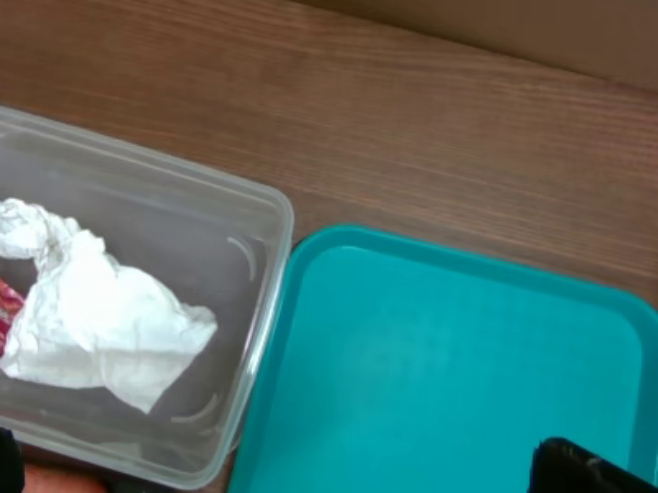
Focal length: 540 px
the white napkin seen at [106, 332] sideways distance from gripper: 5 inches left
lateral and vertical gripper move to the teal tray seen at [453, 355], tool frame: 5 inches right, 7 inches down
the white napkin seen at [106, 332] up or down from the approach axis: down
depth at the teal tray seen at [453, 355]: 16 inches
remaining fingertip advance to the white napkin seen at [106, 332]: 10 inches
